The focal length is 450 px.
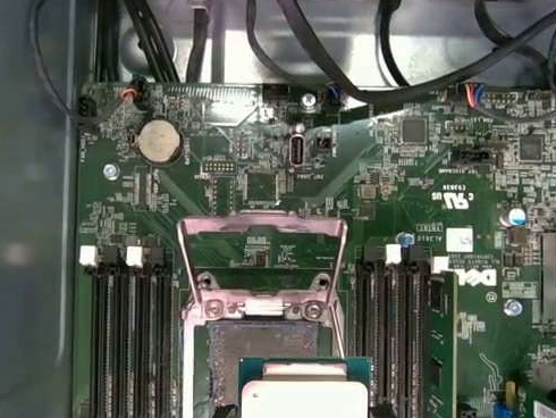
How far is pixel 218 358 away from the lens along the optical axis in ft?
0.679

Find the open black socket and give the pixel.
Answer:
[258, 354]

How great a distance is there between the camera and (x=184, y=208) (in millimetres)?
217

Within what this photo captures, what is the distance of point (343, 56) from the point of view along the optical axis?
238mm

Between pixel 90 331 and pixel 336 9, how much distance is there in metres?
0.203

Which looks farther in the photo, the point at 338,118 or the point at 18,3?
the point at 338,118

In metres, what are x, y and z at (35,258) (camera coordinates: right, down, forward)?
(-0.099, 0.020, 0.182)

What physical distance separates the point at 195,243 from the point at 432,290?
0.370ft

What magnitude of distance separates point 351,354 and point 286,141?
10.7 centimetres

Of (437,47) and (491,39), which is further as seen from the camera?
(437,47)

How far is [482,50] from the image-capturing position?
0.783 feet

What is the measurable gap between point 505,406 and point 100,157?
0.744 feet

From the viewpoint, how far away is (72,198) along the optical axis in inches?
8.38

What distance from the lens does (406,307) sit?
20.9cm

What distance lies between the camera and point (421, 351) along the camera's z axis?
0.209 metres

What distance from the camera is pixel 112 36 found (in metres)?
0.239

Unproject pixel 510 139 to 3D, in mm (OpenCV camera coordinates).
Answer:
(114, -34, 222)

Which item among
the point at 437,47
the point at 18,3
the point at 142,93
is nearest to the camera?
the point at 18,3
